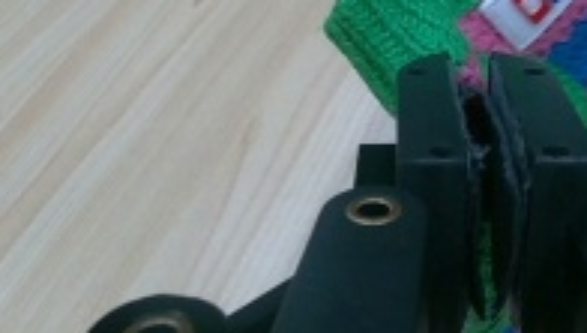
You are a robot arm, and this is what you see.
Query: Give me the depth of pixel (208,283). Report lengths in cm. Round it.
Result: About 22 cm.
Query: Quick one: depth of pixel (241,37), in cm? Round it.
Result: About 27 cm.
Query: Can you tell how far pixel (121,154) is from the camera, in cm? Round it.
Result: About 26 cm.
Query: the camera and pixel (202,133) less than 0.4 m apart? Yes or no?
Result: Yes.
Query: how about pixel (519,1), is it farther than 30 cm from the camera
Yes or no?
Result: No.
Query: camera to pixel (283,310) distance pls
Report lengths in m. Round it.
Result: About 0.06 m.
